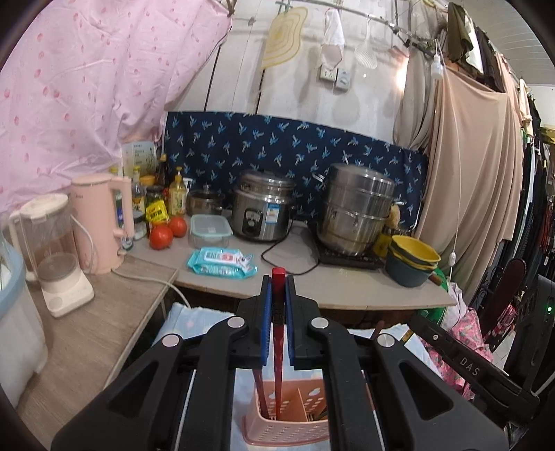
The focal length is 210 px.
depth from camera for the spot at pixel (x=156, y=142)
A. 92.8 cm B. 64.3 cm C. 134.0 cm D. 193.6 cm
A
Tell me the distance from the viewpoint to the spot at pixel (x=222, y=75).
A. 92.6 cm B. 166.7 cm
A
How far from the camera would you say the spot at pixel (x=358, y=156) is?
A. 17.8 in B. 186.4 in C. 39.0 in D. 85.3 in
C
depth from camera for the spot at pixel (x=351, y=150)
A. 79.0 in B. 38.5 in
B
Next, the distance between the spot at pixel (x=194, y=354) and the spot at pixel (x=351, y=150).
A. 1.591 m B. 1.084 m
B
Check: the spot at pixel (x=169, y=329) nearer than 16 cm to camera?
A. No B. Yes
A
